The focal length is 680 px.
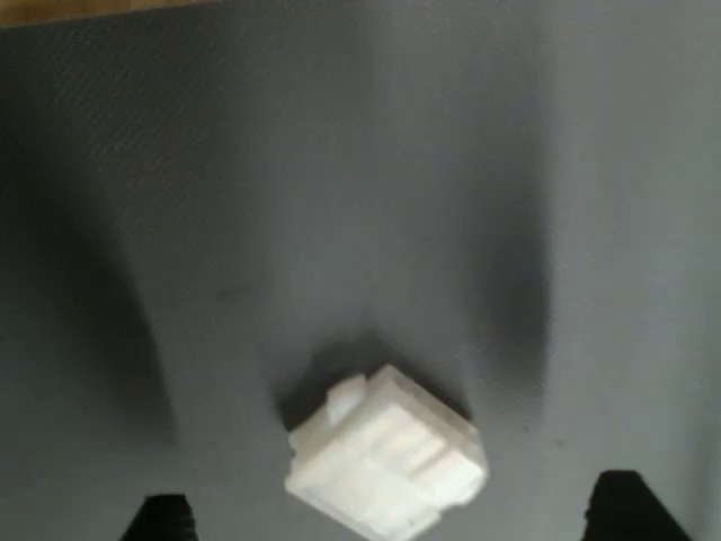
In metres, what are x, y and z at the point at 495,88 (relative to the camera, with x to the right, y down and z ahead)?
(0.018, -0.025, 0.092)

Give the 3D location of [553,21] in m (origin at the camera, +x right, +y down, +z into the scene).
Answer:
(0.025, -0.032, 0.089)

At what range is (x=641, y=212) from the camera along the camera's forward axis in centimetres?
10.3

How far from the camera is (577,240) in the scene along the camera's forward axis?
105 millimetres

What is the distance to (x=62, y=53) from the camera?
0.09 meters

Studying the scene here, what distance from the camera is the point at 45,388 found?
4.43 inches

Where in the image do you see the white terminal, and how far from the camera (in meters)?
[382,461], 0.111 meters

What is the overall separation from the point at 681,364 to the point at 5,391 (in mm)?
113

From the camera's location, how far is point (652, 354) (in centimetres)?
11.8

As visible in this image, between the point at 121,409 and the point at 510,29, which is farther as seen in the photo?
the point at 121,409

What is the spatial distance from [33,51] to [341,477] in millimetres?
76

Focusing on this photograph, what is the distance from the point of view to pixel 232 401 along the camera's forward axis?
117 millimetres

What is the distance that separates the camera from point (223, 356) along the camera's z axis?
0.367 ft

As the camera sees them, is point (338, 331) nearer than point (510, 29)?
No

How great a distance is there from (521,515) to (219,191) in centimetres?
8.8

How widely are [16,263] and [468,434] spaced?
0.07 m

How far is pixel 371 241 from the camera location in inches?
4.05

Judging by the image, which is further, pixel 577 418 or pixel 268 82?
pixel 577 418
